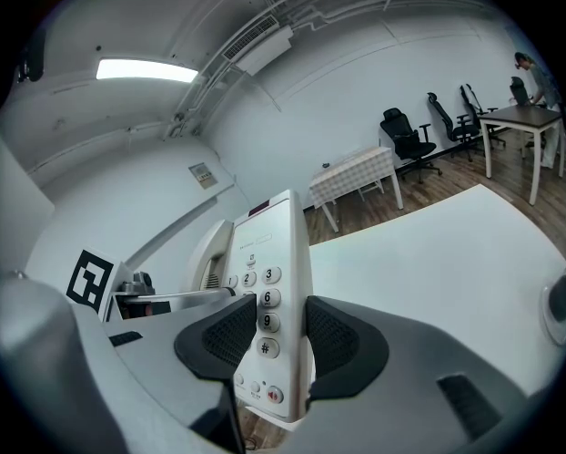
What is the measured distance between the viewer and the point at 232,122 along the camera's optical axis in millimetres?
2395

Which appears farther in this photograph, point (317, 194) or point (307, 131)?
point (307, 131)

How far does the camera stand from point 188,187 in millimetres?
2184

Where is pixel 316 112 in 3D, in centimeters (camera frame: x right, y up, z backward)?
(58.1, 198.1, -195.1)

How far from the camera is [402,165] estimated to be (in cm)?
192.3

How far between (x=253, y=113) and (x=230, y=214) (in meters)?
2.12

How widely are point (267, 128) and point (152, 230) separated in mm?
2634

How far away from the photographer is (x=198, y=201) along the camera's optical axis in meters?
2.27

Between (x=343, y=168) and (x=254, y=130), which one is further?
(x=254, y=130)

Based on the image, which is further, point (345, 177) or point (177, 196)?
point (177, 196)

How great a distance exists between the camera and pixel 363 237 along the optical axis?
17.97 inches

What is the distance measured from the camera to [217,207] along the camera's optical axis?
103.55 inches

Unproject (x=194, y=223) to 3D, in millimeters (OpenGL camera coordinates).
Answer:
(-1558, 58, -2164)

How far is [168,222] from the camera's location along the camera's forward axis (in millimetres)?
1753

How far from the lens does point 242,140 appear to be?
2575 millimetres

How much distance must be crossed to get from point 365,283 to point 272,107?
2979 millimetres

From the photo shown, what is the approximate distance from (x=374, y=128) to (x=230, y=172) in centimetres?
308.9
